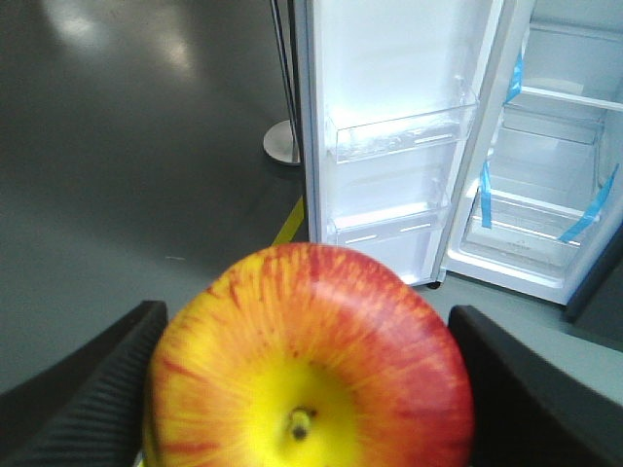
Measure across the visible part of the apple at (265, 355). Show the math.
True span ≈ 6.1 cm
Opposite edges: (153, 355), (459, 355)
Span in the image = 459 - 153 = 306 px
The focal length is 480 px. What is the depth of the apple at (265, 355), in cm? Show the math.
Distance = focal length × true span / span in the image = 480 × 6.1 / 306 = 9.6 cm
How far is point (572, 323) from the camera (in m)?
1.39
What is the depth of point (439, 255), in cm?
134.6
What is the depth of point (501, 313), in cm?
142.3
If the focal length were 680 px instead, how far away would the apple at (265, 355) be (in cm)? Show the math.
Distance = focal length × true span / span in the image = 680 × 6.1 / 306 = 13.6 cm
